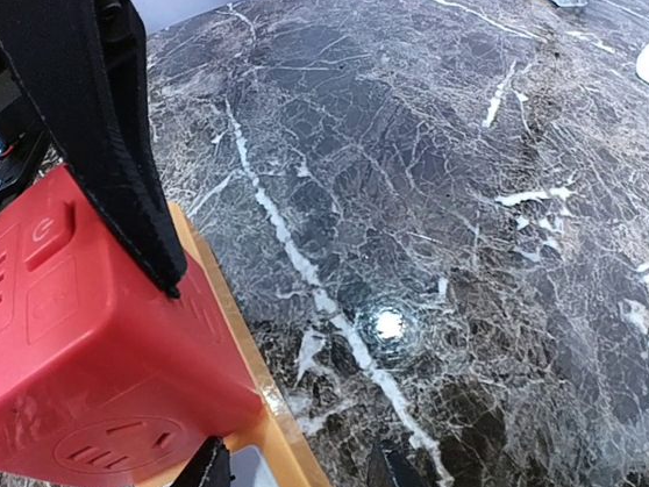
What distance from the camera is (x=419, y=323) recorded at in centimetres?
14.1

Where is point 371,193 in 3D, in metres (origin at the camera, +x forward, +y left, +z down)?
(0.184, -0.022, -0.023)

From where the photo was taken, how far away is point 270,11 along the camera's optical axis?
37.3 centimetres

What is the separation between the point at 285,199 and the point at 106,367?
0.14 m

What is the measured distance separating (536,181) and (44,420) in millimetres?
199

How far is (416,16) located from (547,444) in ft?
1.06

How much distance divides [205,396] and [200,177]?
6.48 inches

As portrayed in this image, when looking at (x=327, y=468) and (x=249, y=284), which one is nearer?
(x=327, y=468)

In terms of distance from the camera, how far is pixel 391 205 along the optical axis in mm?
177

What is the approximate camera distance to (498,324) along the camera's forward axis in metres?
0.13

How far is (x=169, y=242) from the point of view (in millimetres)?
73

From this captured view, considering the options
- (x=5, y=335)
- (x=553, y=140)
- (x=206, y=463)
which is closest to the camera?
(x=5, y=335)

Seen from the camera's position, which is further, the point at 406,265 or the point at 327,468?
the point at 406,265

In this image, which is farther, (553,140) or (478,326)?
(553,140)

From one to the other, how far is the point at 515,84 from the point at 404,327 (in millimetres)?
177

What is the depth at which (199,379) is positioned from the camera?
0.07m

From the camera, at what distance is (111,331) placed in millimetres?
51

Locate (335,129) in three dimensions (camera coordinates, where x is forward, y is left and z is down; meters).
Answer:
(0.219, -0.007, -0.064)

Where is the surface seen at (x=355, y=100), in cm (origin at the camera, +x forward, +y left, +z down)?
(23.4, -1.9, -8.7)

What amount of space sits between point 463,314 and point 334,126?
131 millimetres

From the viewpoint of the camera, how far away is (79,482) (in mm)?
76

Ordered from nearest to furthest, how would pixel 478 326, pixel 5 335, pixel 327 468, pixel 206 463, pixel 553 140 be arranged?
1. pixel 5 335
2. pixel 206 463
3. pixel 327 468
4. pixel 478 326
5. pixel 553 140

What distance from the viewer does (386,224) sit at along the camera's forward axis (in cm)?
17.1
